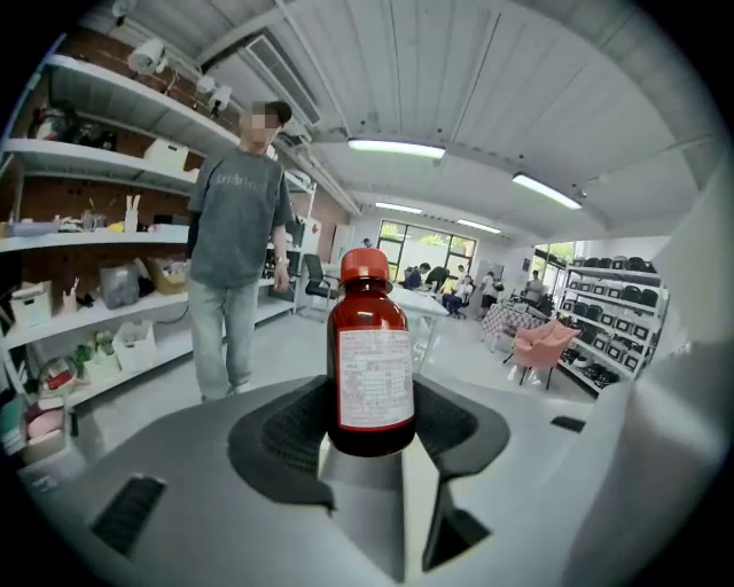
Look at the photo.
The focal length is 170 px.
Relative to the camera, the surface at 374,132 sits at a depth of 6.1ft.
The actual distance between the surface at 330,263 and the surface at 276,142 is close to 10.6ft.
The range from the camera to the surface at 432,197 is 11.4ft.
The photo places the surface at 276,142 at a depth of 5.9ft.
Of the surface at 517,274 and the surface at 398,175, the more remote from the camera is the surface at 517,274.
As the crow flies, the surface at 398,175 to the surface at 322,237 is 7.1ft.
